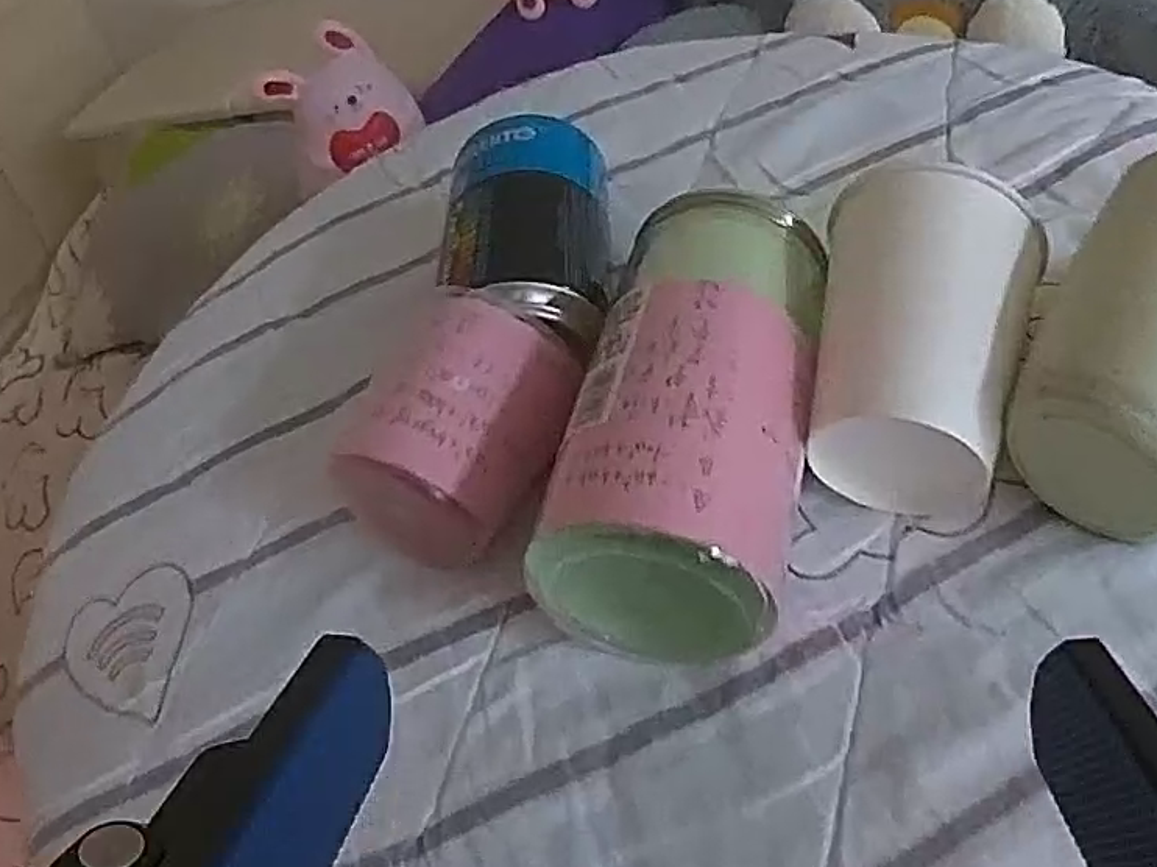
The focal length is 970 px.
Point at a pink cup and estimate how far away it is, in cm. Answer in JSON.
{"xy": [452, 438], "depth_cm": 27.4}
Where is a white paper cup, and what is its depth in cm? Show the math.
Location: (937, 256)
Edges: (875, 509), (956, 166)
Apparent span = sqrt((956 - 875)^2 + (509 - 166)^2) = 352 px
True span: about 10.6 cm
Depth = focal length * true span / apparent span = 970 * 10.6 / 352 = 29.2 cm
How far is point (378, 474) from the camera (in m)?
0.272
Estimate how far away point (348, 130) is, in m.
0.678
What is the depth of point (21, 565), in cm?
94.2
